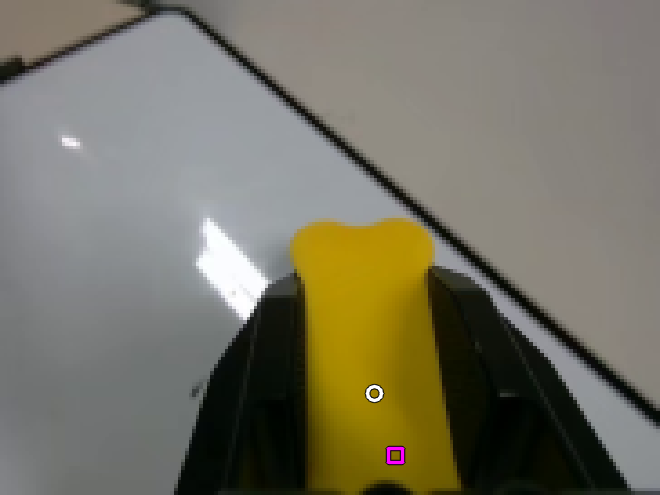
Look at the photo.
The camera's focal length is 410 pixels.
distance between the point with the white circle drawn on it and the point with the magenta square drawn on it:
12 millimeters
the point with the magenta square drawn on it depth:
76 millimeters
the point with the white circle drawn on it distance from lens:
82 millimeters
